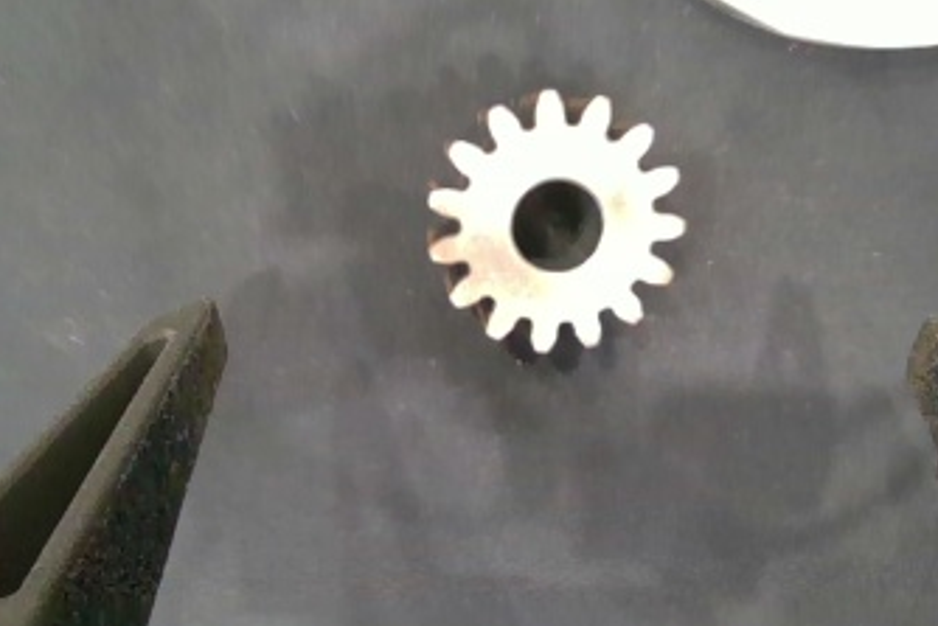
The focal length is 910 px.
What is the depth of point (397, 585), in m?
0.190
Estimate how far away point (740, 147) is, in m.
0.173
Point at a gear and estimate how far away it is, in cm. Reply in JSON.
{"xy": [563, 225], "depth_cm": 16.8}
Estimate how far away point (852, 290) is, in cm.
18.3
